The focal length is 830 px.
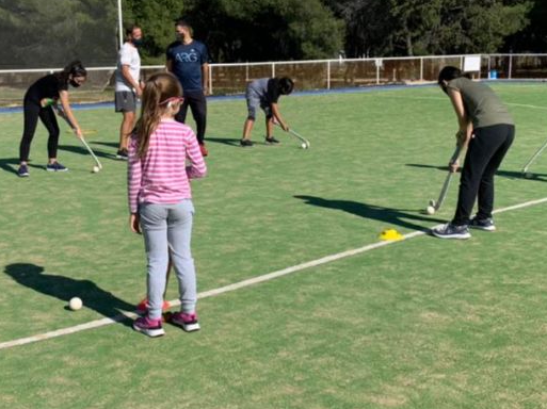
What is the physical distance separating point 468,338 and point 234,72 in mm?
29042

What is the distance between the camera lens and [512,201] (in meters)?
10.2

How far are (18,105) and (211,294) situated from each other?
75.7 ft

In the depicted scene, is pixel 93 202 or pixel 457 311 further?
pixel 93 202

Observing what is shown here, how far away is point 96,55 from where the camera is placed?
102 ft

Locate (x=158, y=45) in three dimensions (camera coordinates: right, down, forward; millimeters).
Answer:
(-7762, -10715, 55145)

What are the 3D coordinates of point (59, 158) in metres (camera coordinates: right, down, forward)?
(-3.70, -0.80, 14.02)

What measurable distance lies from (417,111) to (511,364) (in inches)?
759

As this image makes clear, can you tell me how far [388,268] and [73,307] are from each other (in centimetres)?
277

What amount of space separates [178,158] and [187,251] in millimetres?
657

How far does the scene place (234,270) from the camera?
7206 millimetres

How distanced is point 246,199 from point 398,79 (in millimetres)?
30140

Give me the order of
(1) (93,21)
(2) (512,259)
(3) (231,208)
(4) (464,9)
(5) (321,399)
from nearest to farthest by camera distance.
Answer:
1. (5) (321,399)
2. (2) (512,259)
3. (3) (231,208)
4. (1) (93,21)
5. (4) (464,9)

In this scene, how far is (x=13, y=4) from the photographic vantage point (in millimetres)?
30867

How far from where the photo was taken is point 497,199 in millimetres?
10361

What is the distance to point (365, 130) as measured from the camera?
737 inches

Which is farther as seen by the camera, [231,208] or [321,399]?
[231,208]

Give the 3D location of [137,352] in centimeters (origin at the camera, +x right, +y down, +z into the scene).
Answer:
(-88, 95, 530)

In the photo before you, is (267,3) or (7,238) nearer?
(7,238)

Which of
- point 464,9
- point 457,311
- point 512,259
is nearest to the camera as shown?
point 457,311

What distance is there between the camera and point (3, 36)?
3097 centimetres

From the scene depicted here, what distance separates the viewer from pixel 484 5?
53208mm

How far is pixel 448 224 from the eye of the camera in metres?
8.79
